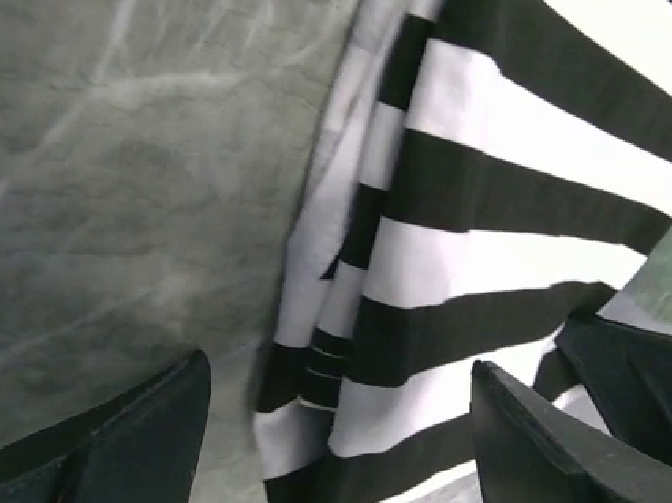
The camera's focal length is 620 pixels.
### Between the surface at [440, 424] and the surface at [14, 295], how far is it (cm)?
11.9 cm.

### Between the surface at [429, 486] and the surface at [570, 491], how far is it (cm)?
12.6 cm.

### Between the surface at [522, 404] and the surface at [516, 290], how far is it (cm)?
10.1 cm.

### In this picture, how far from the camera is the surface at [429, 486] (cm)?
19.2 cm.

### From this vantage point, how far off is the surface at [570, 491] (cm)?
7.4 cm.

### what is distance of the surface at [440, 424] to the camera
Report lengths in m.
0.179 m.

